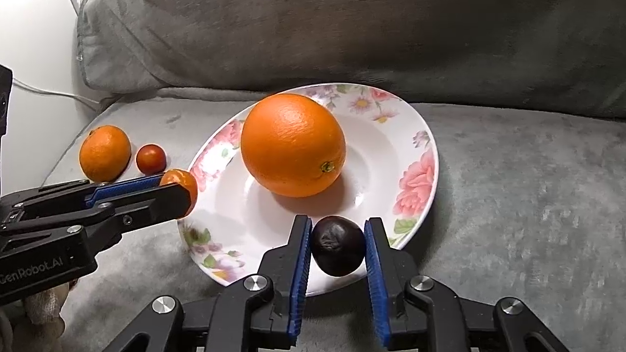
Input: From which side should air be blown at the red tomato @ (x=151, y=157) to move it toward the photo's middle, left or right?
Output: left
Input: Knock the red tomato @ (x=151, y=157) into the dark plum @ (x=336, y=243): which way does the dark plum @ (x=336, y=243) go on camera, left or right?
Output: right
